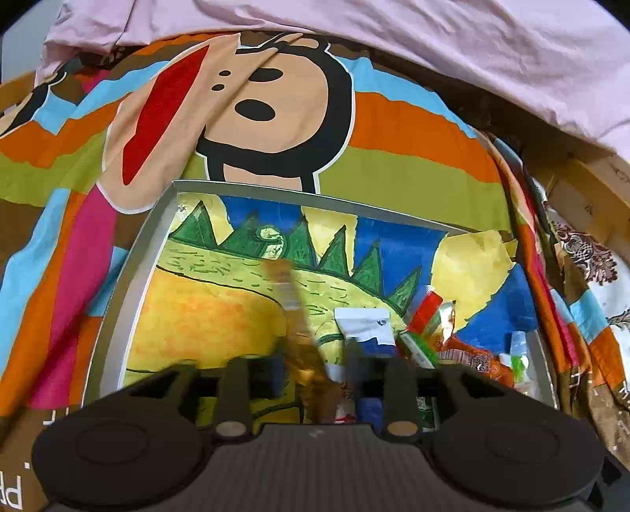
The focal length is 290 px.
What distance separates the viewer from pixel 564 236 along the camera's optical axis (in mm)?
339

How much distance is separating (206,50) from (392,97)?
0.265 m

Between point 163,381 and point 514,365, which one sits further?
point 514,365

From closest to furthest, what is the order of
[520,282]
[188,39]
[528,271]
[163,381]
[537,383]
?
1. [163,381]
2. [537,383]
3. [520,282]
4. [528,271]
5. [188,39]

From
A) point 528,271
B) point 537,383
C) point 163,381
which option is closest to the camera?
point 163,381

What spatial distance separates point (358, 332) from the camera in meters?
0.216

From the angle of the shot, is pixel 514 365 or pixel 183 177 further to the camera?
pixel 183 177

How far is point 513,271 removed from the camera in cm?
25.9

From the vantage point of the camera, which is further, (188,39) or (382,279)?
(188,39)

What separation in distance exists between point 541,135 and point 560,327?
19.62 inches

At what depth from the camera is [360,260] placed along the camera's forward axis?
269 mm

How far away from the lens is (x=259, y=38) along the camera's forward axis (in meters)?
0.318

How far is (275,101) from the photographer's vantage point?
0.298 m

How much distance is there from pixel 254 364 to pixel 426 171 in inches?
12.23

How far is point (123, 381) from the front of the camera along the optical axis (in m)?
0.160

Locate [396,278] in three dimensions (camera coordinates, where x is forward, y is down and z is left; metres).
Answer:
(0.266, 0.005, -0.074)

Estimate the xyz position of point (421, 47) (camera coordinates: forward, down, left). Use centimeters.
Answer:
(33.3, -35.5, -16.3)

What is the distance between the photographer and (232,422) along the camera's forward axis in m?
0.061

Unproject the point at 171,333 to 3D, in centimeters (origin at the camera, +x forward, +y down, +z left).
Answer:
(19.0, 4.4, 10.6)

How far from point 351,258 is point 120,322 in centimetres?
20.2

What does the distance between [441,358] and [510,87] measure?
46.1 cm

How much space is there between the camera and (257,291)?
0.228 meters

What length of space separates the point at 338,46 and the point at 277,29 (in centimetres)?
9.9
